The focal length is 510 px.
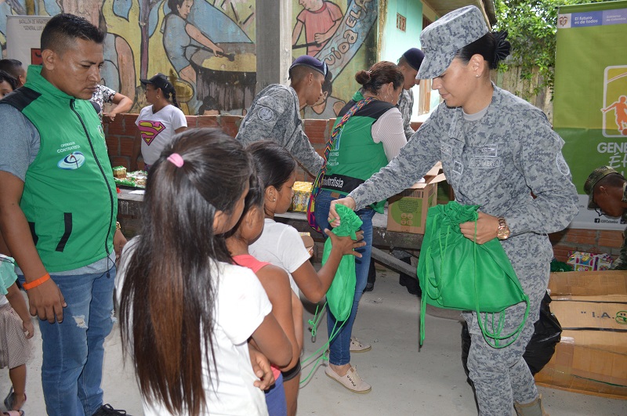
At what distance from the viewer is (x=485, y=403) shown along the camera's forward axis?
2.37 meters

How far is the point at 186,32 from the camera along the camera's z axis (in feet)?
33.1

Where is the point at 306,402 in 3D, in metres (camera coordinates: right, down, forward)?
(-0.05, 1.25, 3.24)

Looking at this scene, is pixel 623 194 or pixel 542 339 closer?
pixel 542 339

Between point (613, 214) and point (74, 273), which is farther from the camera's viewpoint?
point (613, 214)

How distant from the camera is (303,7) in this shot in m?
9.34

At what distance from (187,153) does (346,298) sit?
1447 millimetres

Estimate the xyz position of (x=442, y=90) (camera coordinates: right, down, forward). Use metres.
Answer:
(0.56, -0.51, 2.20)

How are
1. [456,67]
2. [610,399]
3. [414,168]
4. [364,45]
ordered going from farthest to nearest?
[364,45] → [610,399] → [414,168] → [456,67]

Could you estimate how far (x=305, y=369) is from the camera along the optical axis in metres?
3.63

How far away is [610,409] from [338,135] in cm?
238

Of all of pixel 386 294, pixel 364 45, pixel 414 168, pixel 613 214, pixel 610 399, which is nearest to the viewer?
pixel 414 168

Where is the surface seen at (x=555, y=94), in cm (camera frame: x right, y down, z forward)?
(208, -98, 434)

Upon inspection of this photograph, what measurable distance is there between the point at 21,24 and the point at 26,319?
4.60m

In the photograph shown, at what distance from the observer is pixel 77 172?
230 centimetres

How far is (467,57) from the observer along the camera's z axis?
6.93 ft

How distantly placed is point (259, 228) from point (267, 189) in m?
0.41

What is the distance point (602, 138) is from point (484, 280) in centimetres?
285

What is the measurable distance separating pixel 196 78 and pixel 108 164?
8.12 meters

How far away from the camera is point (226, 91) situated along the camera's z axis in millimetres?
10227

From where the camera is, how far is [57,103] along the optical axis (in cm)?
227

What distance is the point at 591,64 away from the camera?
4207 millimetres

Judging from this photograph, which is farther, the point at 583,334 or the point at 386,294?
the point at 386,294
